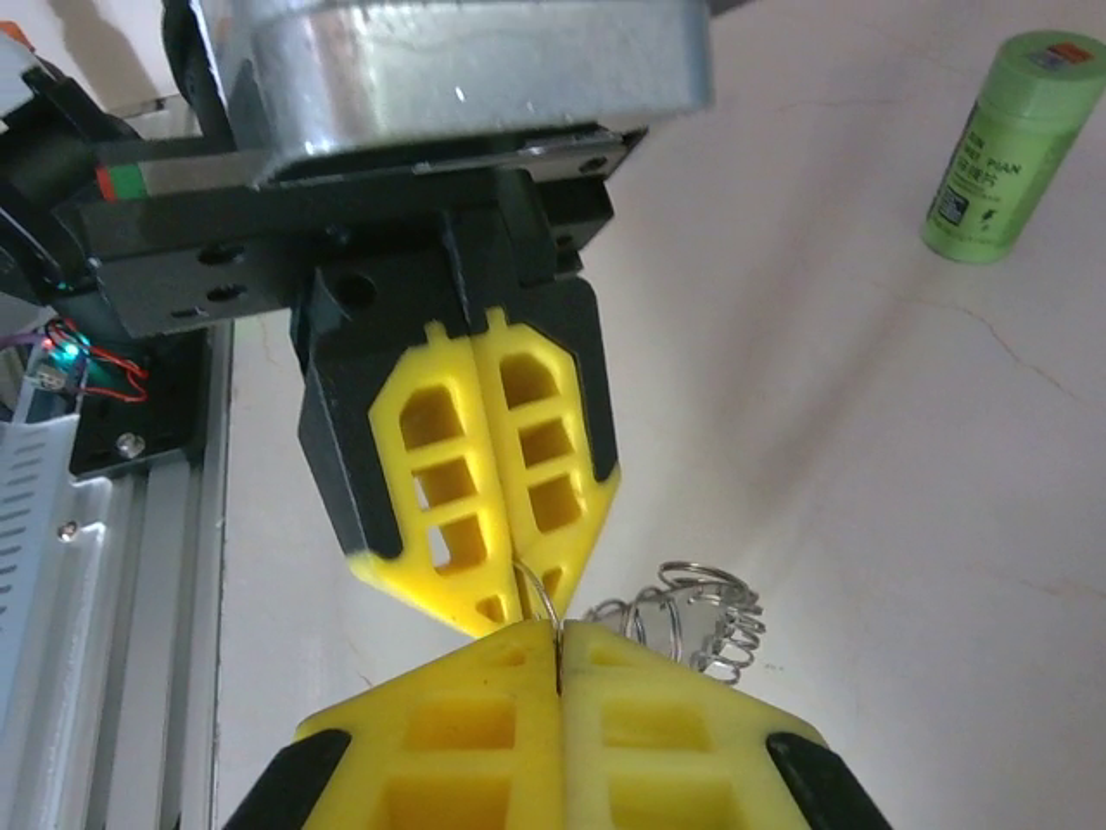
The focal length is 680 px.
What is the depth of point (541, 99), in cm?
5.6
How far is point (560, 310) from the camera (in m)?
0.124
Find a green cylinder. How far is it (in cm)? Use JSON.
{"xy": [1006, 146], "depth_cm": 33.1}
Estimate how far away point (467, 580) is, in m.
0.119
